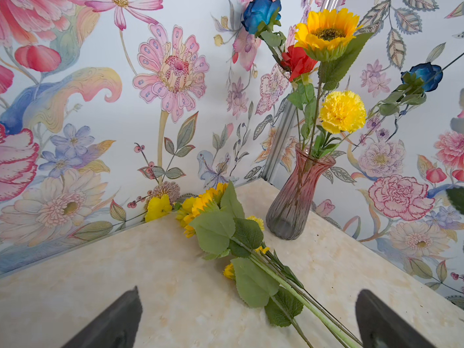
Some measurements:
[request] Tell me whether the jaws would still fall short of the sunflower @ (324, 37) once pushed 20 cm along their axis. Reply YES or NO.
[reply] YES
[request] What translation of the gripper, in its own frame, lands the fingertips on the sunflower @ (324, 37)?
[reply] In the end effector's own frame, reaching the sunflower @ (324, 37) takes a move of 10.9 cm to the right, 11.5 cm up and 30.5 cm forward.
